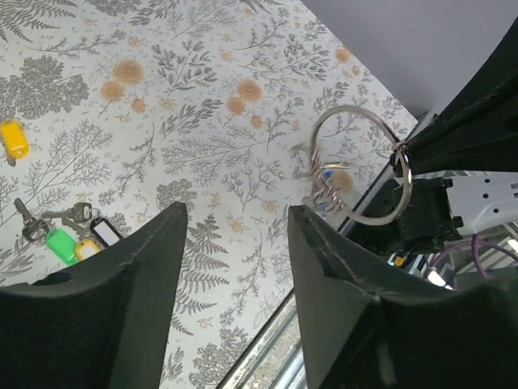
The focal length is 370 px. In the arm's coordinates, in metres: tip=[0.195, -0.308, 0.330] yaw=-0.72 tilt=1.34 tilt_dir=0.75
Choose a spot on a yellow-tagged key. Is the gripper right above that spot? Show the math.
Yellow-tagged key: pixel (13, 137)
Spot straight below the gripper: (133, 297)
Error right in the picture ≈ -0.157 m
Error up in the picture ≈ 0.168 m
Picture right, in the arm's axes = (cos(yaw), sin(yaw)) = (cos(-0.72), sin(-0.72)) = (0.752, -0.659)
Picture up, in the arm's axes = (-sin(yaw), cos(yaw)) = (0.659, 0.752)
Move = error right * picture right + error up * picture up = -0.157 * (0.752, -0.659) + 0.168 * (0.659, 0.752) = (-0.007, 0.230) m
Target = tip + move = (0.195, -0.308) + (-0.007, 0.230) = (0.188, -0.078) m
Distance to move = sqrt((-0.007)^2 + 0.230^2) = 0.230 m
Lined up (within 0.02 m)? 0.230 >= 0.02, so no
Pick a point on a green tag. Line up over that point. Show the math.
Green tag: pixel (60, 241)
Spot straight below the gripper: (133, 297)
Error right in the picture ≈ -0.084 m
Error up in the picture ≈ 0.054 m
Picture right, in the arm's axes = (cos(yaw), sin(yaw)) = (cos(-0.72), sin(-0.72)) = (0.752, -0.659)
Picture up, in the arm's axes = (-sin(yaw), cos(yaw)) = (0.659, 0.752)
Move = error right * picture right + error up * picture up = -0.084 * (0.752, -0.659) + 0.054 * (0.659, 0.752) = (-0.028, 0.096) m
Target = tip + move = (0.195, -0.308) + (-0.028, 0.096) = (0.167, -0.212) m
Distance to move = sqrt((-0.028)^2 + 0.096^2) = 0.100 m
Already lined up (within 0.02 m)? 0.100 >= 0.02, so no
